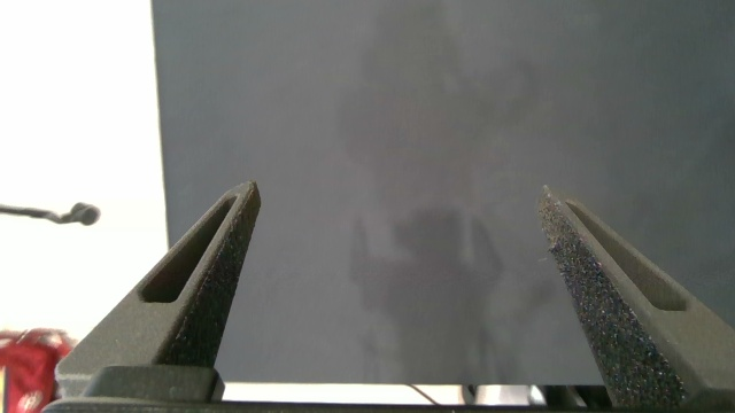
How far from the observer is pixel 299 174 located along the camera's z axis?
34.9 cm

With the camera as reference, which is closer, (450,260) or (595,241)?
(595,241)

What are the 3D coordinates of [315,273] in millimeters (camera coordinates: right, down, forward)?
(-49, 63, 348)

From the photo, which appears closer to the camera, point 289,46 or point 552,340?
point 552,340

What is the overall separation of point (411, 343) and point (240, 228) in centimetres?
26.7

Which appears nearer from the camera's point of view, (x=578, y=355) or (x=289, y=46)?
(x=578, y=355)

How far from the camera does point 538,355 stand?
0.316 metres

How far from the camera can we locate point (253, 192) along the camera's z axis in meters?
0.117

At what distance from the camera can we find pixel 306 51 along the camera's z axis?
34.6 centimetres

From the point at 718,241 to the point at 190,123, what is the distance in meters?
0.468

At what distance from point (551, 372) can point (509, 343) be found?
4.2 centimetres

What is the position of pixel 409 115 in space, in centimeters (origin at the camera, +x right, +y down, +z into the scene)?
(3.7, -8.1, 33.2)

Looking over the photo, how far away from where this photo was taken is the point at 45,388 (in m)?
1.249

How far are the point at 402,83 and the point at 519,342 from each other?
24.9 cm

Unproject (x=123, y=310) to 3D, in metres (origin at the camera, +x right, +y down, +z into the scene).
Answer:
(-0.049, 0.021, 0.074)

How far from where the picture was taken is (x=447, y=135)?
32.7cm

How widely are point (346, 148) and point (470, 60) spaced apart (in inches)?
5.23

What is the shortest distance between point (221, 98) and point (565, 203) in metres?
0.334

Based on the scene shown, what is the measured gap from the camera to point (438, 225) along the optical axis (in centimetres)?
32.9

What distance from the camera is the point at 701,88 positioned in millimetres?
291

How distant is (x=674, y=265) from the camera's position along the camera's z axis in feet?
0.970
